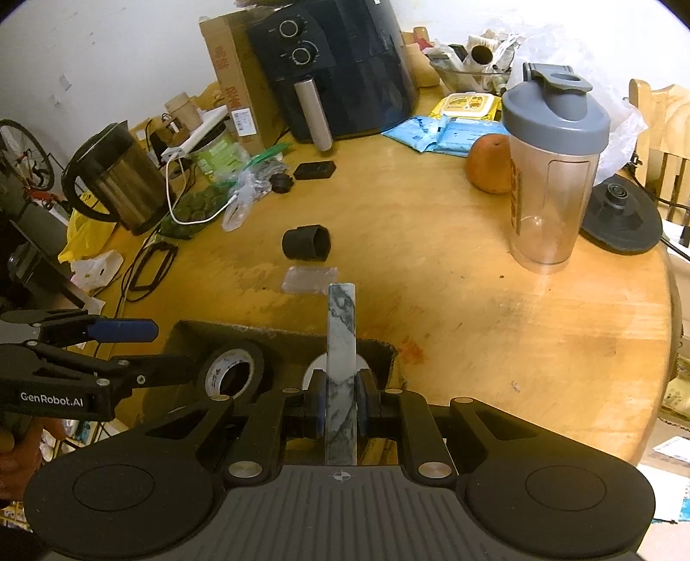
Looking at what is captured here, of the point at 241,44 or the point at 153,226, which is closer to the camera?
the point at 241,44

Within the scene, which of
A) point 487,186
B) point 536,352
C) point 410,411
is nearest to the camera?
point 410,411

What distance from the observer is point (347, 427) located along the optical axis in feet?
0.36

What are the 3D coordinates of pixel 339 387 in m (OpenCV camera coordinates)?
(-0.001, 0.032, 0.115)

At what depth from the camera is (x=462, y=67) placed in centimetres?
40.7

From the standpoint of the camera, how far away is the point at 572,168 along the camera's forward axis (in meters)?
0.18

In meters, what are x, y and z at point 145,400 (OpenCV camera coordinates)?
(-0.197, 0.101, 0.270)

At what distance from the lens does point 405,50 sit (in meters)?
0.49

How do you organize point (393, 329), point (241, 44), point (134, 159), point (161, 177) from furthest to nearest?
point (161, 177) > point (134, 159) > point (241, 44) > point (393, 329)

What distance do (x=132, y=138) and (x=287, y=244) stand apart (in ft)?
1.75

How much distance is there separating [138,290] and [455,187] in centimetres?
56.3

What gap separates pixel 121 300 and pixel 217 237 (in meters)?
0.24

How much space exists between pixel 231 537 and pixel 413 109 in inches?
25.54

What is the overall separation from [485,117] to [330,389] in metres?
0.50

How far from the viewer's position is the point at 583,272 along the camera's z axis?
0.893 feet

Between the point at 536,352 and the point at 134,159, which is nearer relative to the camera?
the point at 536,352

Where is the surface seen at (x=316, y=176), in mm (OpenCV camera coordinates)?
(-42, -203, 508)

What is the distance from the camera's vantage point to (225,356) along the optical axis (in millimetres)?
283

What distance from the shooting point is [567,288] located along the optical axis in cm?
27.1

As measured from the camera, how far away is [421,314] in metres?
0.32

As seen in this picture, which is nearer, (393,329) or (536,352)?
(536,352)

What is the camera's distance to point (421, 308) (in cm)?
31.7

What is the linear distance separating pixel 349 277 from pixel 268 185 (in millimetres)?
280
